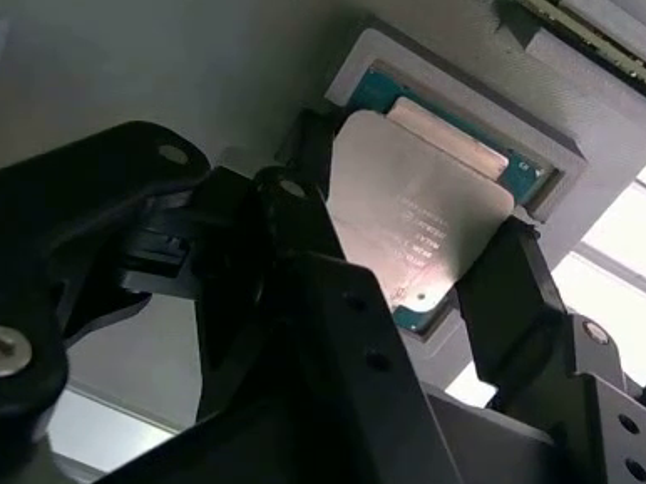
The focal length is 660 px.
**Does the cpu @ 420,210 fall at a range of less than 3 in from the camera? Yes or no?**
No.

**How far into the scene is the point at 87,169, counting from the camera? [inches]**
Its depth is about 3.7 in.

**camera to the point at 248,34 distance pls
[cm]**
It's 14.5 cm away.

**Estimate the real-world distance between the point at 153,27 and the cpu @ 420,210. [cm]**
~7.1 cm

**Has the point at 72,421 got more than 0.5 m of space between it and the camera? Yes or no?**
No.

